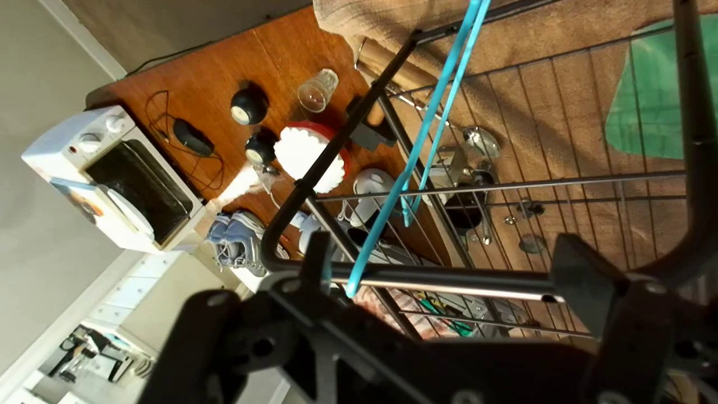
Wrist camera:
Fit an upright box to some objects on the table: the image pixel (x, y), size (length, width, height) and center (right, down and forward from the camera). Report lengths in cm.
1. clear drinking glass: [314, 95]; [4.8, 4.2, 6.3]; [-6.2, -18.3, 66.5] cm

